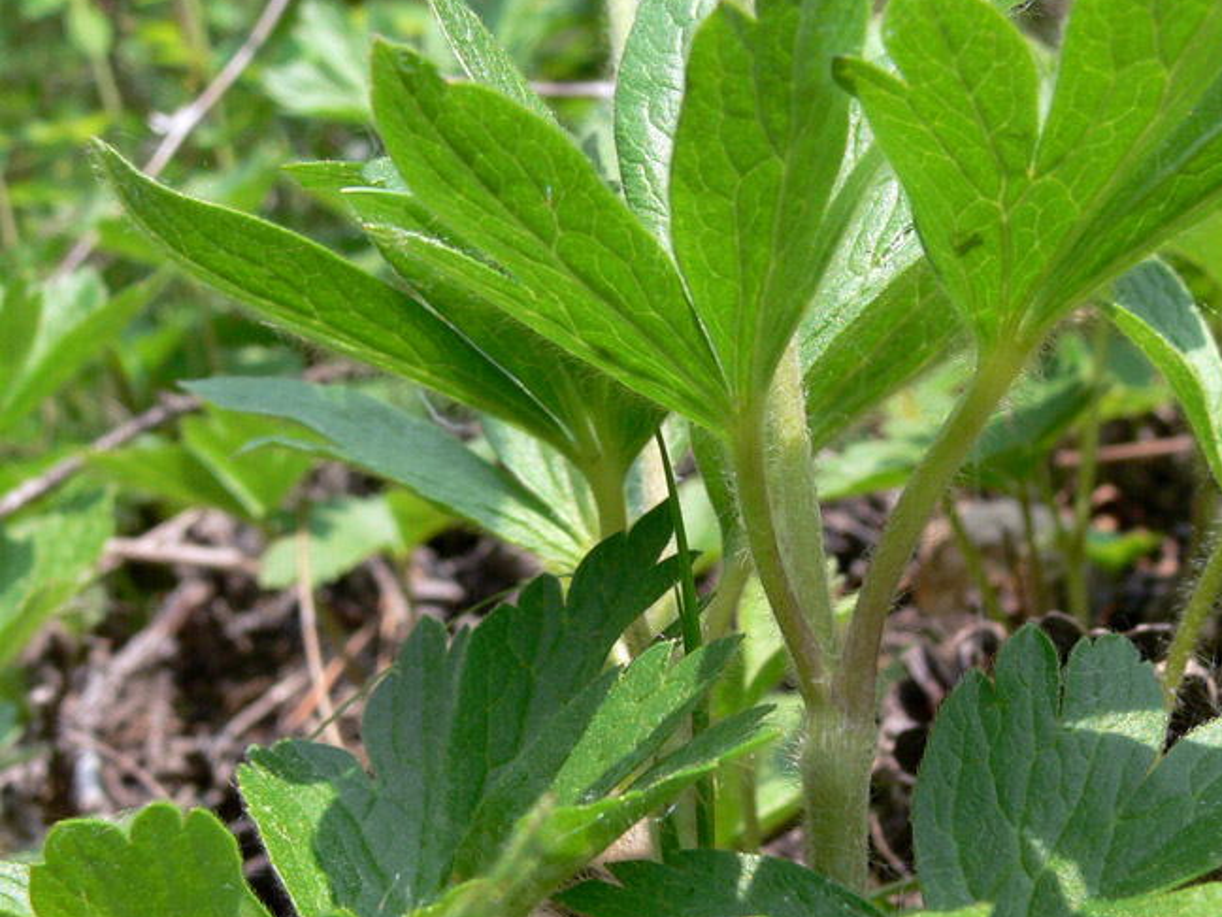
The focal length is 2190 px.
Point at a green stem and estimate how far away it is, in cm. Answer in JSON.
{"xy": [911, 527], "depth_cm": 22.3}
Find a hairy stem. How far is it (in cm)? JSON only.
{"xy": [1204, 602], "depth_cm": 25.5}
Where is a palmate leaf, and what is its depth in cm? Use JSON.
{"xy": [1200, 61], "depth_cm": 19.9}
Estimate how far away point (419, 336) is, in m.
0.24
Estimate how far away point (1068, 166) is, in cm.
20.6
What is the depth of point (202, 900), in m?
0.21
